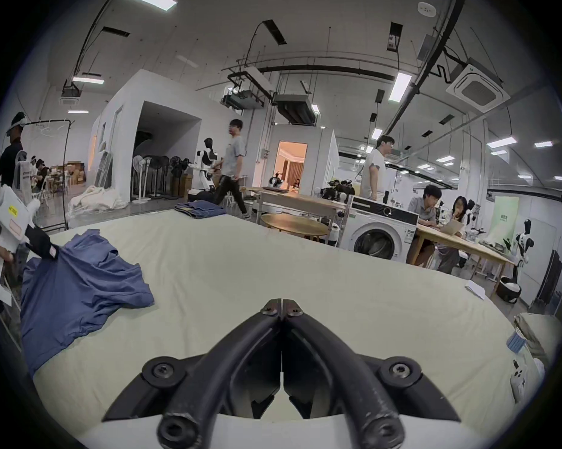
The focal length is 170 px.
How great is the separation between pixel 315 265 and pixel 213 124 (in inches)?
215.80

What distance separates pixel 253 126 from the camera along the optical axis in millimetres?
5556

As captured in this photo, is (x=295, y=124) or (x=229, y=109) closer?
(x=229, y=109)

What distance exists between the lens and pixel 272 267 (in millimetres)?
541

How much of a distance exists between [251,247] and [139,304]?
45.8 cm

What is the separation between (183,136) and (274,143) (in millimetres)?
3381

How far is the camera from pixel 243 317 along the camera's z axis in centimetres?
30.7

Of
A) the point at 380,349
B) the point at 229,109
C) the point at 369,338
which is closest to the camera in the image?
the point at 380,349

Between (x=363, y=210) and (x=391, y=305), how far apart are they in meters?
0.923

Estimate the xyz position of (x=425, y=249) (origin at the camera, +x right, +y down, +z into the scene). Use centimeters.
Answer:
(176.2, 30.6, 159.3)

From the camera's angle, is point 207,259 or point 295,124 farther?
point 295,124

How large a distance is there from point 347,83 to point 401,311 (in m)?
7.246

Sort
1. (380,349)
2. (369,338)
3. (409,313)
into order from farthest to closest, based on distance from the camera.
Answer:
(409,313), (369,338), (380,349)

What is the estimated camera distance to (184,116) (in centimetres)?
365.2

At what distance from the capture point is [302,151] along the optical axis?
6.312m

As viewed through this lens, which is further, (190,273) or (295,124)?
(295,124)

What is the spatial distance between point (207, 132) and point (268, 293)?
535.1cm

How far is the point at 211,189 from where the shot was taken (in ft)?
11.543

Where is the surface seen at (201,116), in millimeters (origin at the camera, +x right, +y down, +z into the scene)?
(-2271, -3094, 3960)

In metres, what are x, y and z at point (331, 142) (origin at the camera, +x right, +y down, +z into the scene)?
(1.908, -3.076, 5.808)

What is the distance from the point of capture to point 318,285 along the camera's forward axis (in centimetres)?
47.5

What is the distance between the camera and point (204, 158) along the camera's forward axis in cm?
327.1

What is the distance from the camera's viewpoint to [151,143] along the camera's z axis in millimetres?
4630
